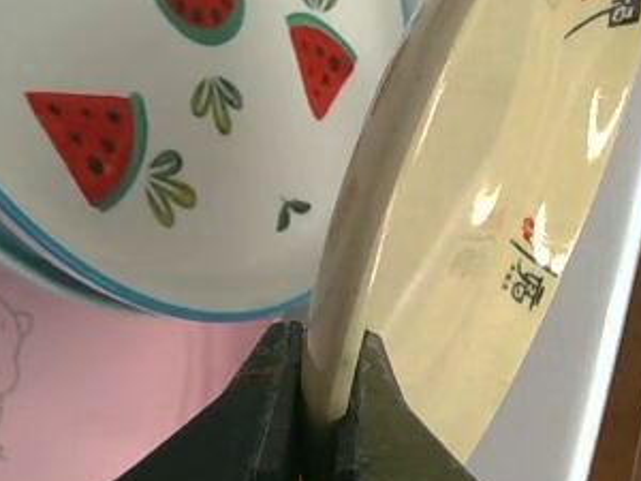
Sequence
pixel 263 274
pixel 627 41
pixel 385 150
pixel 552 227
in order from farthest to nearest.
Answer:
pixel 263 274 > pixel 552 227 > pixel 627 41 > pixel 385 150

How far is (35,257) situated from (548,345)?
6.05 inches

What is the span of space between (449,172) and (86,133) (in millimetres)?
93

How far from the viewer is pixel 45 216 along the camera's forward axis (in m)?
0.195

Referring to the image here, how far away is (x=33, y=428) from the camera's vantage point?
0.239m

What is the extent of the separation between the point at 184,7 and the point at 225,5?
0.017 metres

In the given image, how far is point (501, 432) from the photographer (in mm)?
263

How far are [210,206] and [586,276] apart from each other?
11.7cm

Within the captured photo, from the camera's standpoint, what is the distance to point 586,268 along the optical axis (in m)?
0.257

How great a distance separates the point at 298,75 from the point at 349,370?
0.187m

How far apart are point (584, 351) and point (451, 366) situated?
7.3 centimetres

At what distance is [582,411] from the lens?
0.250 m

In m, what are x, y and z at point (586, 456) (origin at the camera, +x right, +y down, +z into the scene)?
(0.081, 0.066, 0.252)

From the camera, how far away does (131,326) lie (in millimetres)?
260

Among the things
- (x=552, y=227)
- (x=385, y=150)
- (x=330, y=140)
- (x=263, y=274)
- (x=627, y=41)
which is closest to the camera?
(x=385, y=150)

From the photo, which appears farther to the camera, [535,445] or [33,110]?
[535,445]

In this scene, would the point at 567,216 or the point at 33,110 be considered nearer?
the point at 33,110

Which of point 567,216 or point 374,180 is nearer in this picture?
point 374,180

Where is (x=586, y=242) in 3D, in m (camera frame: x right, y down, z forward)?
(0.084, 0.001, 0.258)

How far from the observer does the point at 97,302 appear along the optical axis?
0.209 meters

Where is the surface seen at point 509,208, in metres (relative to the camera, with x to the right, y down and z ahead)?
(0.048, -0.008, 0.210)

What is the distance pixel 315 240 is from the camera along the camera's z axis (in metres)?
0.274

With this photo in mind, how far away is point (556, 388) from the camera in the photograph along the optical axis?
0.255 meters
